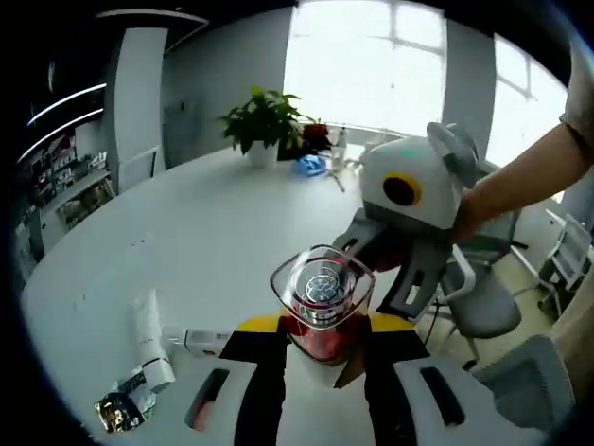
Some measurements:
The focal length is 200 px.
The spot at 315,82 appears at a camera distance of 174.2 cm.
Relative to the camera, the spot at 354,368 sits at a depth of 9.9 cm.
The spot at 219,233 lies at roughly 42.6 cm from the camera.
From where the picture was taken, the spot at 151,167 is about 101.7 cm away.
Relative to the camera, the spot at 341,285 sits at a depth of 8.4 cm.
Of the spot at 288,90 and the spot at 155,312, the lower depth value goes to the spot at 155,312.
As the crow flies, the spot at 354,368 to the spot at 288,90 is 234.0 cm.
